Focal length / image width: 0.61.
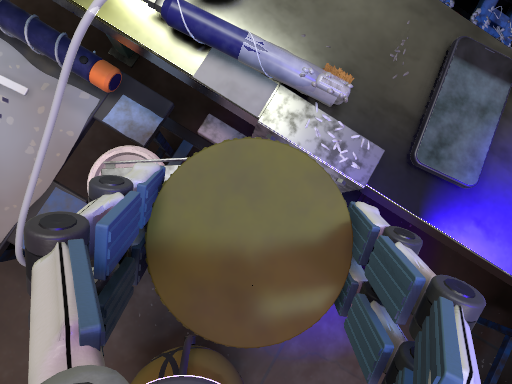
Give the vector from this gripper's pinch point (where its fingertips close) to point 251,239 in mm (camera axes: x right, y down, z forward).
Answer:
(0, -2, -9)

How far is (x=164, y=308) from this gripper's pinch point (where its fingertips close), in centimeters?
98.5

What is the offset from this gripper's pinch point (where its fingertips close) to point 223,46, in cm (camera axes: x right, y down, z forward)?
(-2.9, -16.1, 15.6)

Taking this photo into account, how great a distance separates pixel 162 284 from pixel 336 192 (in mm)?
85

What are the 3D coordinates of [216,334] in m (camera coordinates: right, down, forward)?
(-0.017, 0.060, 0.134)

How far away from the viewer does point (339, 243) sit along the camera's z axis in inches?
5.62

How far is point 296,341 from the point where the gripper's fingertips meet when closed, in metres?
1.039

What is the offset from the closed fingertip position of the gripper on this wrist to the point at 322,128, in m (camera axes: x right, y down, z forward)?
(0.070, -0.087, 0.178)

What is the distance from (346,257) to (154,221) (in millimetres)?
85

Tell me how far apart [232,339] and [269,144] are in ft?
0.280

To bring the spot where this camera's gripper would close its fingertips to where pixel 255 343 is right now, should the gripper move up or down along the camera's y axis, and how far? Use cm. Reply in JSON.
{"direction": "down", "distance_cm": 4.2}

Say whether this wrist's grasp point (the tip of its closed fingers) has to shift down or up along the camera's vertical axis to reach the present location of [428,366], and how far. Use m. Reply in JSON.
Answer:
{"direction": "down", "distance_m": 0.019}

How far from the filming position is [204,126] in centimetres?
38.8

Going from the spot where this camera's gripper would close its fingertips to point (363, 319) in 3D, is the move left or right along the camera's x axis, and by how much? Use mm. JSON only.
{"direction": "right", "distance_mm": 44}

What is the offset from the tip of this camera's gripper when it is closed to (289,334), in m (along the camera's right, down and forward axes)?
(0.017, 0.039, -0.009)

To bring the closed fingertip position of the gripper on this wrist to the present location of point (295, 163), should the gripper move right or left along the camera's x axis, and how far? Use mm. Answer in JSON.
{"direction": "right", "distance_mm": 20}

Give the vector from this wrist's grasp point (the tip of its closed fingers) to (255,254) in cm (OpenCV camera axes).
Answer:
(0.2, 0.5, -0.9)

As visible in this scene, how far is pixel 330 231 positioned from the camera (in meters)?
0.143

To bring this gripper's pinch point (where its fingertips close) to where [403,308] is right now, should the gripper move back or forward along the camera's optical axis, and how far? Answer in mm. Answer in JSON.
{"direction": "back", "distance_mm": 44}

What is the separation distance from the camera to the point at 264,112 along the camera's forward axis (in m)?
0.320
